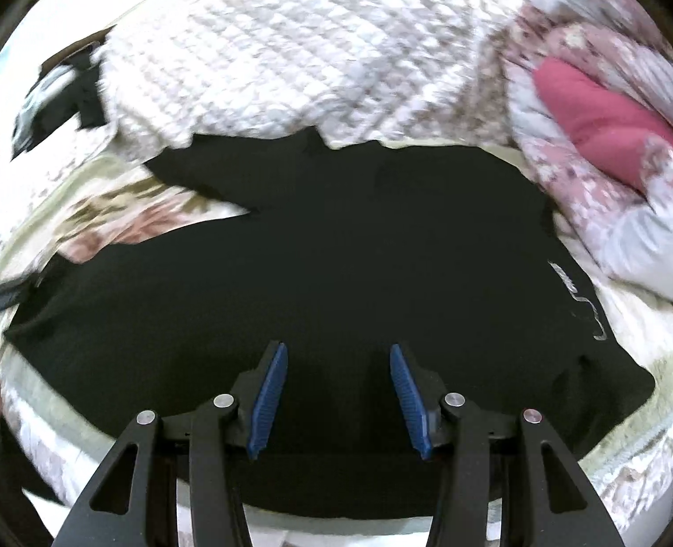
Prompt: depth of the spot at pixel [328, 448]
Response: 10.6 centimetres or so.

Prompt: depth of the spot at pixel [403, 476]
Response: 9.1 centimetres or so.

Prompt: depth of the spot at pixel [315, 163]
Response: 29.9 centimetres or so.

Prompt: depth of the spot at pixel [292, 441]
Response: 11.0 centimetres or so.

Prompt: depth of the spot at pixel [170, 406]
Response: 12.2 centimetres or so.

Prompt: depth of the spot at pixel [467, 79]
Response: 33.7 centimetres or so.

